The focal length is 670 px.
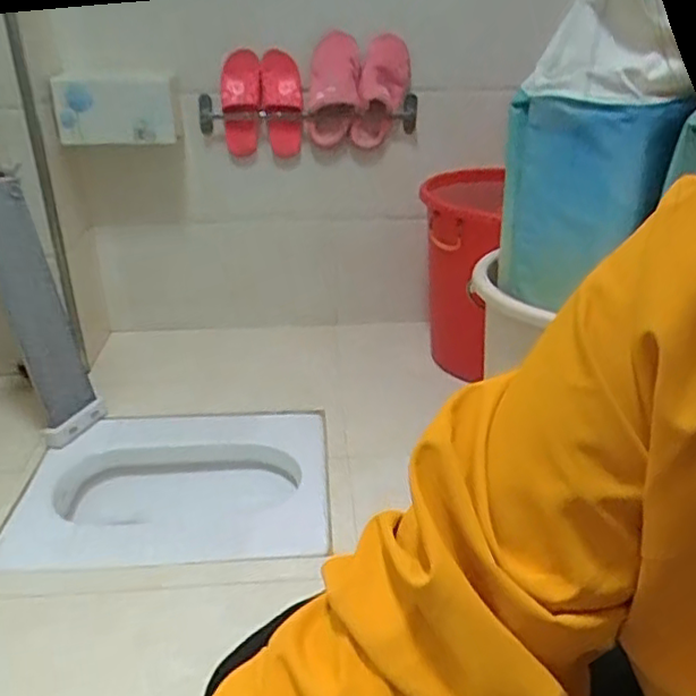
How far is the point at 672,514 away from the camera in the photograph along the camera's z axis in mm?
204

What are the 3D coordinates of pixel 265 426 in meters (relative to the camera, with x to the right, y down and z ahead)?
(-0.162, 0.155, 1.318)

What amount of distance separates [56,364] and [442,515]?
113.3 centimetres

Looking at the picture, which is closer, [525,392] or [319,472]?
[525,392]

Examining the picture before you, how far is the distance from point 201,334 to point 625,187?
1.008m

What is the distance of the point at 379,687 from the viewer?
0.809 feet

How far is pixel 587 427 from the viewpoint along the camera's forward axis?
8.72 inches

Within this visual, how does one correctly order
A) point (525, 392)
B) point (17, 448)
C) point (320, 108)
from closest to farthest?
point (525, 392) → point (17, 448) → point (320, 108)

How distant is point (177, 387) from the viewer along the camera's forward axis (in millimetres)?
1496

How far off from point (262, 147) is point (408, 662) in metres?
1.324

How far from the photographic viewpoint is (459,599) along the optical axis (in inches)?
8.92

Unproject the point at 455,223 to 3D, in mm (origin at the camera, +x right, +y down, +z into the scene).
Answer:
(196, -227, 1224)

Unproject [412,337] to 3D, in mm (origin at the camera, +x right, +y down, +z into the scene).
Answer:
(147, -25, 1537)

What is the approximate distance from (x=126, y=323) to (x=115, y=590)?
0.860 metres

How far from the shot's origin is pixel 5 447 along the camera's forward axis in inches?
47.63

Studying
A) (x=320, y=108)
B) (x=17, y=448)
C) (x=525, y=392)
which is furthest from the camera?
(x=320, y=108)

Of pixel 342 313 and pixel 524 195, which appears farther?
pixel 342 313

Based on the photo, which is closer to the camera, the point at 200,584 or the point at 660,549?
the point at 660,549

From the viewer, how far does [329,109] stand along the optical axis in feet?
4.483

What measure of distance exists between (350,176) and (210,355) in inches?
20.25

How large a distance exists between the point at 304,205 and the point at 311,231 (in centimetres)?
6.1

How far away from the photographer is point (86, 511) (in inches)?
47.09

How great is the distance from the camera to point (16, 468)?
1.199 meters
